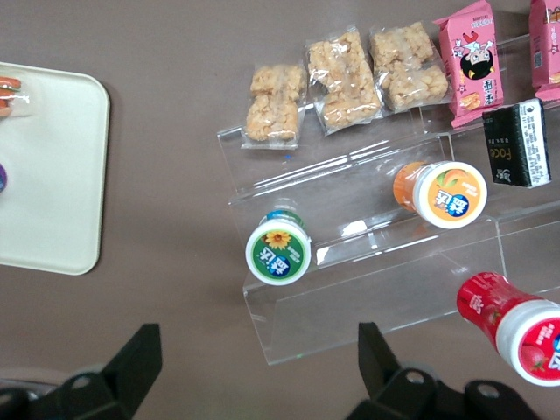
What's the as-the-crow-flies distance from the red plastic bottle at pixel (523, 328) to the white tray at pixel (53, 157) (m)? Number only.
0.542
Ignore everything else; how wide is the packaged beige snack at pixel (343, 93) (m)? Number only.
0.073
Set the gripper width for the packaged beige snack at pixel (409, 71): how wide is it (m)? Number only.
0.075
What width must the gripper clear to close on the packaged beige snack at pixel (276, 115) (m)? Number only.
0.061
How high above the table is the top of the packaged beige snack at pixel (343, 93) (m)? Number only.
0.058
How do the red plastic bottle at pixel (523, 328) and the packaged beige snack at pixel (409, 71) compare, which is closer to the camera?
red plastic bottle
